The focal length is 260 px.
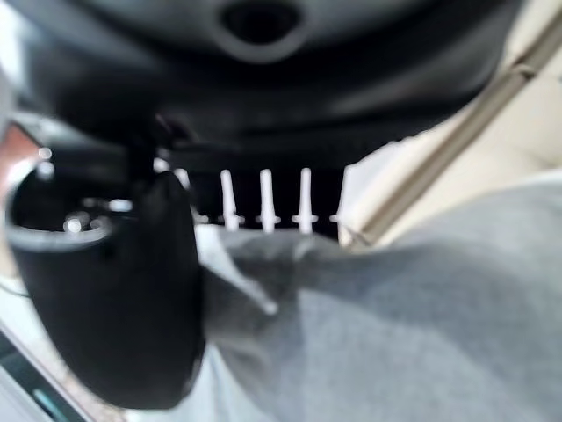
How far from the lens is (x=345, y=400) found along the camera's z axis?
0.078 m

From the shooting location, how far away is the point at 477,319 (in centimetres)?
7.4

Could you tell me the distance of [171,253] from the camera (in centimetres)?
7.4

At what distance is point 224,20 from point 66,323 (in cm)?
7.9

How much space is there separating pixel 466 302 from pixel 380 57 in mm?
70

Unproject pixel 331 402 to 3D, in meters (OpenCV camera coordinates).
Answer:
(0.015, 0.055, 0.079)

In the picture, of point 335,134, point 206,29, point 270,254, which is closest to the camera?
point 206,29

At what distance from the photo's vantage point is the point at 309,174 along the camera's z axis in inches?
4.28

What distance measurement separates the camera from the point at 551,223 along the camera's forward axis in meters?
0.084

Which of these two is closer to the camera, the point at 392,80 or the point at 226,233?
the point at 392,80

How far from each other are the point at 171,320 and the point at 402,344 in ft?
0.223

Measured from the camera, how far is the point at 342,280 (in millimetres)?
90

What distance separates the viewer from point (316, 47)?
49 mm

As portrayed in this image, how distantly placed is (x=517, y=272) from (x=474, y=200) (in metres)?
0.033

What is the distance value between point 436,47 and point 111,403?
127 millimetres

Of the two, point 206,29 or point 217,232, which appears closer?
point 206,29

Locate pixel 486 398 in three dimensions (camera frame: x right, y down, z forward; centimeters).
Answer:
(5.2, 4.5, 6.6)

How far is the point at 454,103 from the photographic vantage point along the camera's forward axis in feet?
0.203

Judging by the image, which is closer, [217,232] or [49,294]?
[49,294]

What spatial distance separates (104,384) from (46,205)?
56 millimetres

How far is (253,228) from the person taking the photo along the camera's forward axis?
11.7 centimetres

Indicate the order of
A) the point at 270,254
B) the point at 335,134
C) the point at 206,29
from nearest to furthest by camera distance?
the point at 206,29 → the point at 335,134 → the point at 270,254

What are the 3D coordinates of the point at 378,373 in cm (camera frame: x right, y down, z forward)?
(2.9, 4.4, 7.6)
